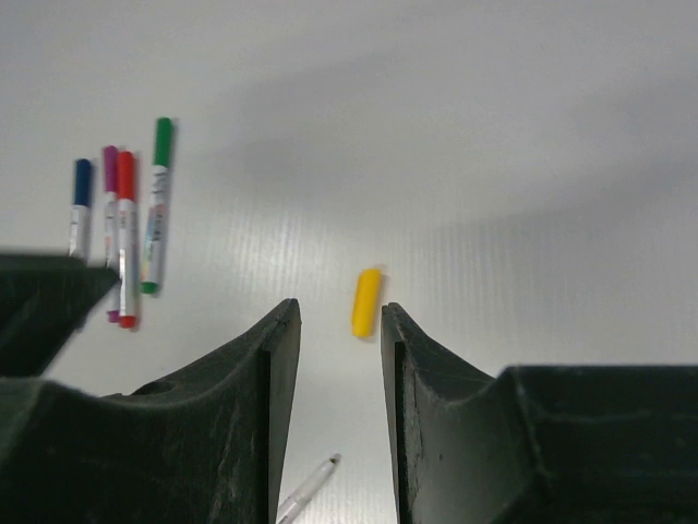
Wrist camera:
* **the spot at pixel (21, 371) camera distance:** 179 millimetres
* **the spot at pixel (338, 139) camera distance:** 297 millimetres
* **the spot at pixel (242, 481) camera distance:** 82 millimetres
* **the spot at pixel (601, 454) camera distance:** 30 millimetres
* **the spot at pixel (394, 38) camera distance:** 304 millimetres
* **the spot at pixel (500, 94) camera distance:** 271 millimetres
